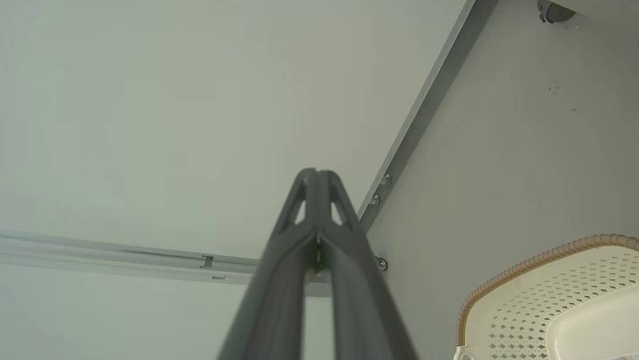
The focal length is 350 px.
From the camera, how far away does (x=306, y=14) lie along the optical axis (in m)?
0.680

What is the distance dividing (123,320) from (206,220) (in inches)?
12.34

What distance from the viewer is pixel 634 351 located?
42.7 centimetres

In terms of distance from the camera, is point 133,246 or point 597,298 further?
point 133,246

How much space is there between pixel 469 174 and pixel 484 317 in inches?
13.03

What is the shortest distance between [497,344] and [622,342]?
0.141m

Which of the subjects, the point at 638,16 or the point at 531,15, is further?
the point at 531,15

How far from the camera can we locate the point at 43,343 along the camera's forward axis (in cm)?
78.3

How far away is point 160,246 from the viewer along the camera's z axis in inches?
41.51

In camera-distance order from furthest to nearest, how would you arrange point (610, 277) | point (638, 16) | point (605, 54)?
1. point (605, 54)
2. point (610, 277)
3. point (638, 16)

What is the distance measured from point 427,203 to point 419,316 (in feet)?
0.862

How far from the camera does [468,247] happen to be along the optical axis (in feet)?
2.380

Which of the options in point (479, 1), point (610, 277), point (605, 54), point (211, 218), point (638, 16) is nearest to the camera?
point (638, 16)

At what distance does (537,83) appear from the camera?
0.611m

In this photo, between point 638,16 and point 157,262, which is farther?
point 157,262

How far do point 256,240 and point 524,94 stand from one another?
2.628ft

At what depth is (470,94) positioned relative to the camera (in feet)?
2.531

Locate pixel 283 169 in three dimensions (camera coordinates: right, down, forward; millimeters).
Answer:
(-96, -28, 926)

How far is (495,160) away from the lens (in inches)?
26.93

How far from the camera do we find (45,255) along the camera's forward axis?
0.929 metres

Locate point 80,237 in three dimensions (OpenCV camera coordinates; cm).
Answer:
(-69.1, 16.7, 98.9)

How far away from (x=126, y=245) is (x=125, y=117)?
44.9 cm

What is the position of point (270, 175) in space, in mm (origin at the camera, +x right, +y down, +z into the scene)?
(-131, -13, 931)
